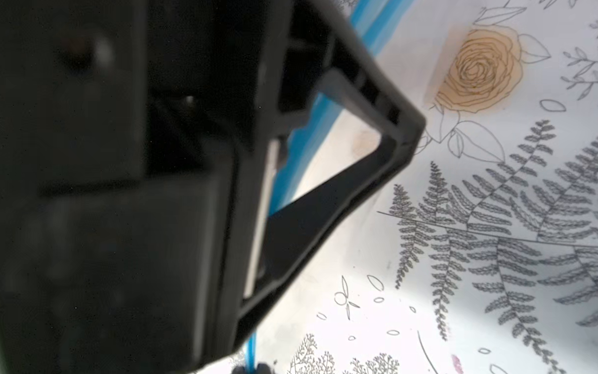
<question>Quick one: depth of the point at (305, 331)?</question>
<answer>7.6 inches</answer>
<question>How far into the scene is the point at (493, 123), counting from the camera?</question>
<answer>6.8 inches</answer>
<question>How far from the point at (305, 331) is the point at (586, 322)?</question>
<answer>4.7 inches</answer>
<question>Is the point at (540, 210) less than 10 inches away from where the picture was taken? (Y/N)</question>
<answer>Y</answer>
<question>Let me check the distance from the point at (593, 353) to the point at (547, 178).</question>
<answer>2.6 inches</answer>
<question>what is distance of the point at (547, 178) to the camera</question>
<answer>6.3 inches</answer>
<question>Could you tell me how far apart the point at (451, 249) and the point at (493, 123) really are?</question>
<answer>2.3 inches</answer>
